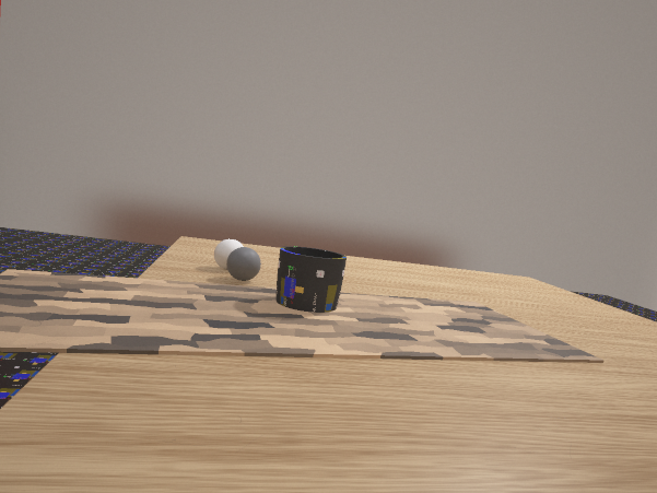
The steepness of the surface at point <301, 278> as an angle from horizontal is 88°.
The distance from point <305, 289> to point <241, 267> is 13.2 cm.
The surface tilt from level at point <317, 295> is 86°.
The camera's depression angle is 7°.
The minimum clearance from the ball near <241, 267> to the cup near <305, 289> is 6.7 cm.
